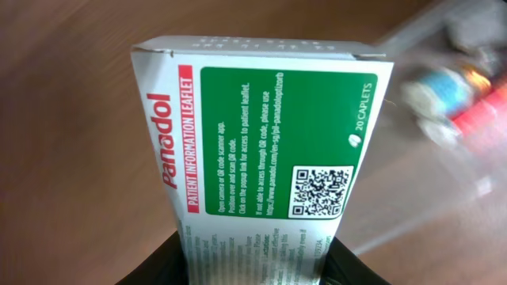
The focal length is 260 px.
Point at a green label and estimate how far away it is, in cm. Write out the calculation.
Location: (286, 115)
Edges: (202, 141), (362, 147)
Size in the image = √((362 - 202)² + (147 - 141)²) = 160 px
Real size ≈ 3.4 cm
Depth = focal length · real size / size in the image = 260 · 3.4 / 160 = 5.5 cm
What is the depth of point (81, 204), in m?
0.333
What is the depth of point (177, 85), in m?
0.049
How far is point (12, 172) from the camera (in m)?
0.333
